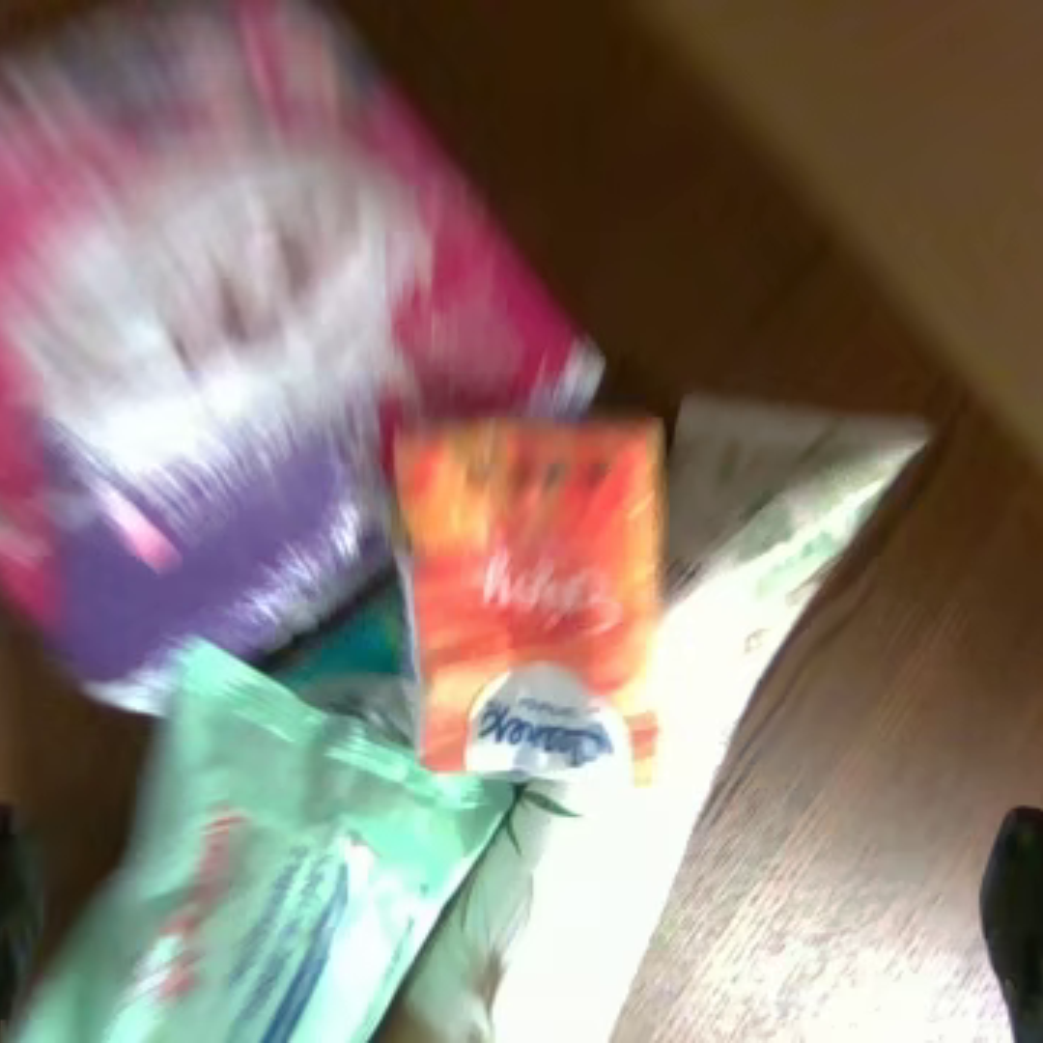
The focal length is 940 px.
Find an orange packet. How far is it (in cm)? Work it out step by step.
Position in the image: (528, 496)
Opposite edges: (527, 421), (527, 775)
Span in the image = 775 - 421 = 354 px
Physical span ≈ 7.1 cm
Depth = focal length * physical span / span in the image = 940 * 7.1 / 354 = 18.9 cm
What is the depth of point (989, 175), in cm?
28.3
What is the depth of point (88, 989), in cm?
17.5
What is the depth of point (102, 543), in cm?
16.8
